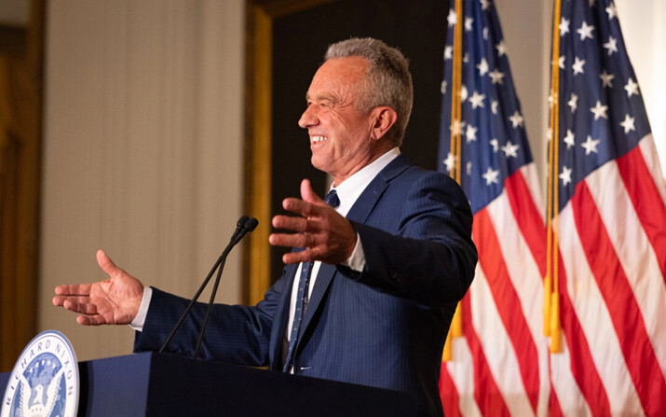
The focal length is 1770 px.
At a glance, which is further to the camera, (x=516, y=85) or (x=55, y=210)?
(x=55, y=210)

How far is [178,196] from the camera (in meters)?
11.2

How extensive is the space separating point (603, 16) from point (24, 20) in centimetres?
505

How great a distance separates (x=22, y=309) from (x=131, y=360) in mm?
8244

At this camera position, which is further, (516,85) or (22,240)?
(22,240)

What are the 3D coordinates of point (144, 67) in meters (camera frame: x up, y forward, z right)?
(0.93, 11.70, -1.25)

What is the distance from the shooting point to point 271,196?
10.4 metres

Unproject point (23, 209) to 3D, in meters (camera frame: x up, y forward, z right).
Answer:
(-0.01, 11.62, -2.03)

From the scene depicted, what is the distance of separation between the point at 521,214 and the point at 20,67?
4.75 metres

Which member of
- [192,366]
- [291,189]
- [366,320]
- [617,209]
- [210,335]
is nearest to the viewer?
[192,366]

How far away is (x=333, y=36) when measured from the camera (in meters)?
10.1

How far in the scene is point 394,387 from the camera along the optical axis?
432cm

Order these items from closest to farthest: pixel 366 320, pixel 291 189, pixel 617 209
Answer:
pixel 366 320 < pixel 617 209 < pixel 291 189

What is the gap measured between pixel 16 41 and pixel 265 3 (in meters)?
1.98

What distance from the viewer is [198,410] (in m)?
3.20

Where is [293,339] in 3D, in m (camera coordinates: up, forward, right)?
(-0.35, 4.72, -0.10)

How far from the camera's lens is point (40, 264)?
11656mm

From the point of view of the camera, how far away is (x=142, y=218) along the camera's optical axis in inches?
448

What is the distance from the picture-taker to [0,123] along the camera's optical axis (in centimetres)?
1141

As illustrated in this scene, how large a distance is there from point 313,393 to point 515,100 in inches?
207

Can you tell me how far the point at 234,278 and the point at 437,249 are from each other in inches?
255

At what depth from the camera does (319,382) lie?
3.56 m

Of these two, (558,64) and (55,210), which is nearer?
(558,64)
